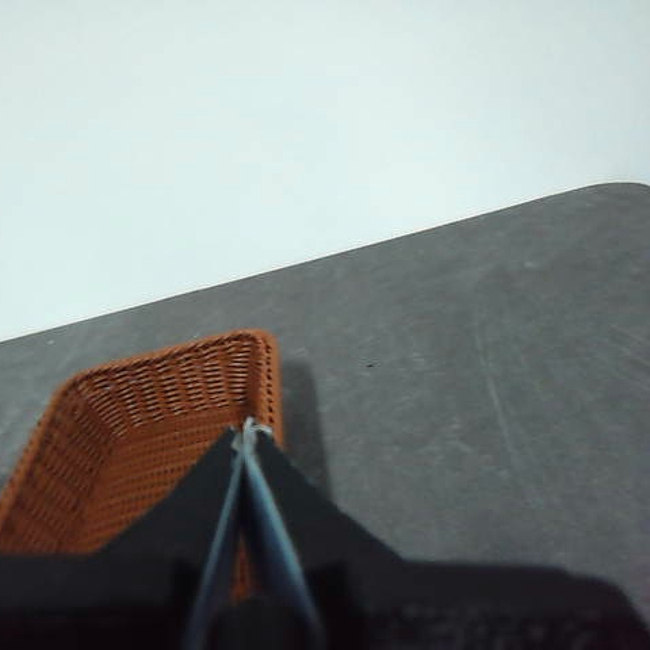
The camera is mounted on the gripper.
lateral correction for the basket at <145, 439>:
left
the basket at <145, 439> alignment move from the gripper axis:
left 8.6 cm, down 20.2 cm
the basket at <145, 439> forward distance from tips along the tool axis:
32.3 cm
